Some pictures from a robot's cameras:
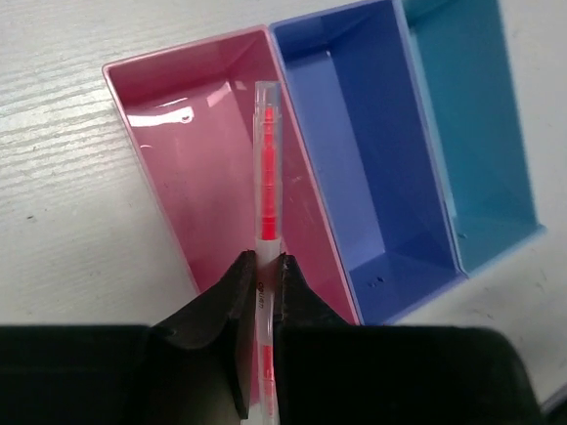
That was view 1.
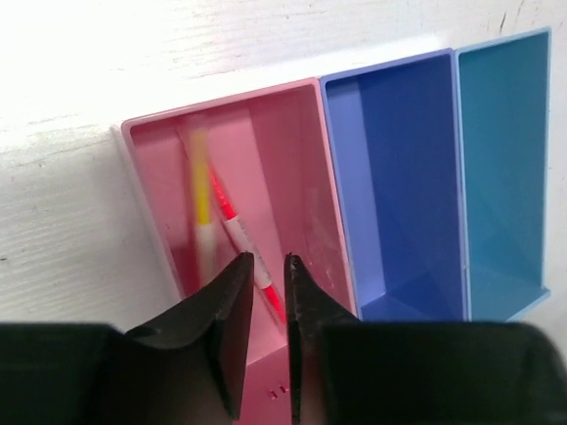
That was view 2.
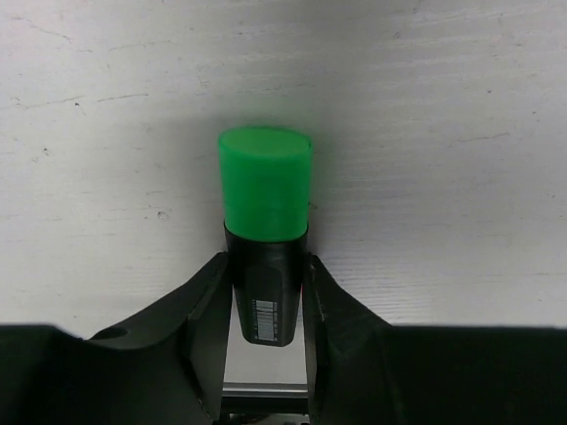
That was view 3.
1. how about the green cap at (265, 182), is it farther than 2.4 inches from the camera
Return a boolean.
true
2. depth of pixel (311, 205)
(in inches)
about 5.2 inches
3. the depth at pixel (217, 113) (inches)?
about 4.4 inches
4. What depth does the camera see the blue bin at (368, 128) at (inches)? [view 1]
about 10.2 inches
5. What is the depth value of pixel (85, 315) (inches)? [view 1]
about 8.7 inches
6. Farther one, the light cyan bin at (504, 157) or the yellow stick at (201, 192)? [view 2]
the light cyan bin
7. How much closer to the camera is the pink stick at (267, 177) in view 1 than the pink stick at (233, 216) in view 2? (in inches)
3.3 inches
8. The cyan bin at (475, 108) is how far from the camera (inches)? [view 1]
about 10.5 inches
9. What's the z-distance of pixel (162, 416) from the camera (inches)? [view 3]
about 2.5 inches
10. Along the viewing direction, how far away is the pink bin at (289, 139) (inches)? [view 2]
about 7.1 inches
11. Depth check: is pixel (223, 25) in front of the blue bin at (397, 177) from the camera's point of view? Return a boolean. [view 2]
true
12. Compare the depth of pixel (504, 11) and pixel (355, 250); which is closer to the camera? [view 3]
pixel (504, 11)
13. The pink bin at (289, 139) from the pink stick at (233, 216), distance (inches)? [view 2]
about 2.3 inches
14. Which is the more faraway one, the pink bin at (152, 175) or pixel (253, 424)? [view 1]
pixel (253, 424)
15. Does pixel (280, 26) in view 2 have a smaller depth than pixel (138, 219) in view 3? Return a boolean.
false
